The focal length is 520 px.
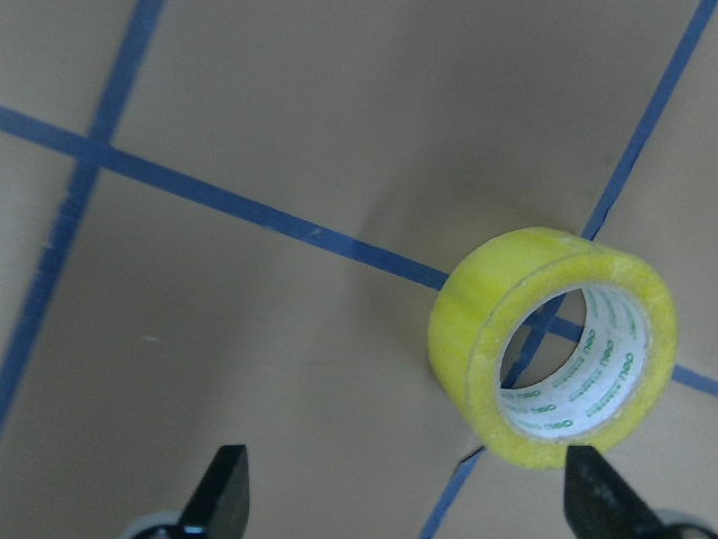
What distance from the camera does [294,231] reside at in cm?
24.7

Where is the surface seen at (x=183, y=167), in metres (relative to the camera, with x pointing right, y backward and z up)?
(-0.079, -0.229, 0.046)

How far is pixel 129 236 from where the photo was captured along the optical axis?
0.232 m

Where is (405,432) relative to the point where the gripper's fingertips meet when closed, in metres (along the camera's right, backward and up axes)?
(0.012, -0.133, -0.033)

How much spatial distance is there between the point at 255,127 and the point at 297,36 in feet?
0.141

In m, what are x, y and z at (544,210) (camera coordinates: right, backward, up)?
(0.096, -0.274, 0.032)

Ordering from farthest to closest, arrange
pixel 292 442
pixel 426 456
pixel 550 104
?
pixel 426 456 → pixel 292 442 → pixel 550 104

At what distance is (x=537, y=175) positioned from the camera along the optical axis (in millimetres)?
268

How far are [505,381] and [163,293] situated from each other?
0.192 metres

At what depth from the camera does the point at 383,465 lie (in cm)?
29.6

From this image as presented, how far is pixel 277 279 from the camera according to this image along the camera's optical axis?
0.827ft

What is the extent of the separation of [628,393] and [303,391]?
6.58 inches

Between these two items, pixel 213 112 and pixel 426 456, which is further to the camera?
pixel 426 456

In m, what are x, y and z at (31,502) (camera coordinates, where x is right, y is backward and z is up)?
(-0.163, -0.256, -0.114)

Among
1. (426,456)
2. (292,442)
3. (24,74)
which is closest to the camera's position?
(24,74)

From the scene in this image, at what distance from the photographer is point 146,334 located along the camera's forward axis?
246 millimetres

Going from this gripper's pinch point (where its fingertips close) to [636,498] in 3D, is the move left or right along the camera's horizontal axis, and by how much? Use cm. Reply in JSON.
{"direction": "right", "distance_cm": 4.9}

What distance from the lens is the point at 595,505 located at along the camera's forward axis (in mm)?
126

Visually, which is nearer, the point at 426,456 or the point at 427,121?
the point at 427,121

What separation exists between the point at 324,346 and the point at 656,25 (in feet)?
0.763

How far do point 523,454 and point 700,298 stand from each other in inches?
6.30

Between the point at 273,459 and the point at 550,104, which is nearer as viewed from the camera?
the point at 550,104

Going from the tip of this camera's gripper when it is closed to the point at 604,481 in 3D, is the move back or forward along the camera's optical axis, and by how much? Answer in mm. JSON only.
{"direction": "back", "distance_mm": 37}

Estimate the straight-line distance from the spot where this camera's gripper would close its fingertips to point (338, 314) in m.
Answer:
0.112

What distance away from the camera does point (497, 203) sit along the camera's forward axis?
0.876 feet

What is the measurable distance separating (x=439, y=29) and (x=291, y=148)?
0.087 meters

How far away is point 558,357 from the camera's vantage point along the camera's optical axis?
0.305 m
